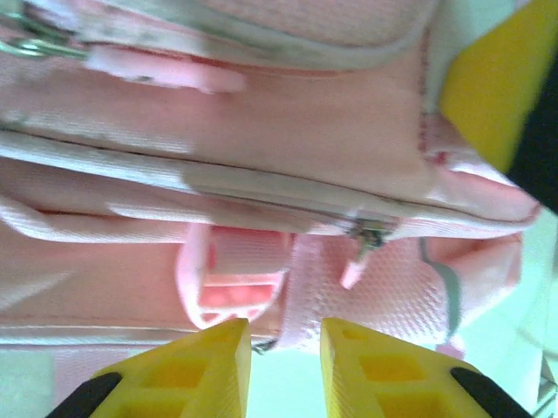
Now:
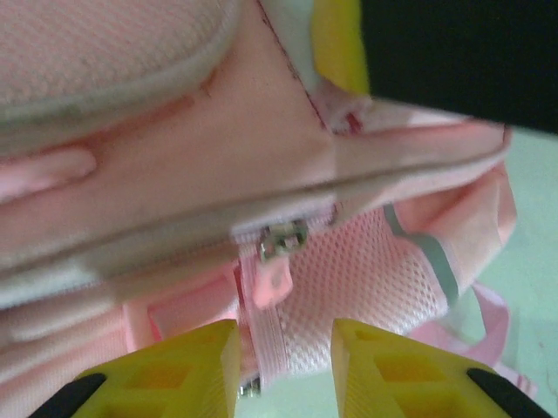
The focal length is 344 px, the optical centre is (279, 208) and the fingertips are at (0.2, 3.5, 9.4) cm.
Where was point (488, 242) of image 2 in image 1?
[492, 295]
